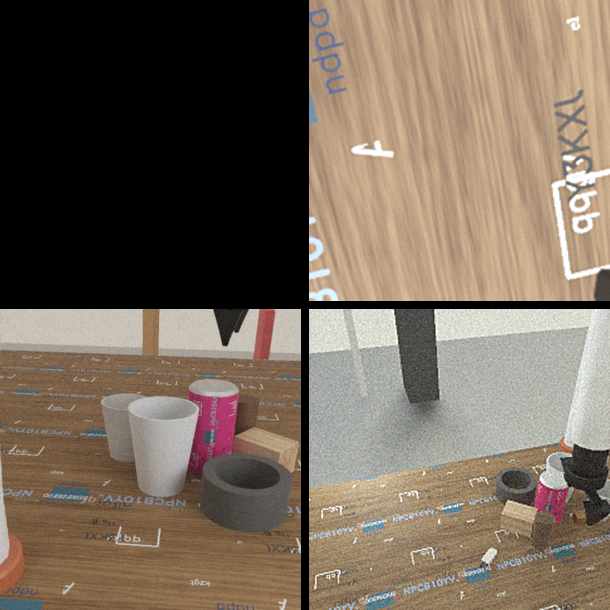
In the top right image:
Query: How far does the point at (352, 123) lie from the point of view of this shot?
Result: 0.273m.
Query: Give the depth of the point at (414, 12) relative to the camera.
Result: 0.266m.
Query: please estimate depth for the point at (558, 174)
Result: 0.299m.
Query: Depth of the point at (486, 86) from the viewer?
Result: 0.280m.
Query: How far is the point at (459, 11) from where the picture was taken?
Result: 0.269m.
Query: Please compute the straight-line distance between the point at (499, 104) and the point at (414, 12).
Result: 0.050m.
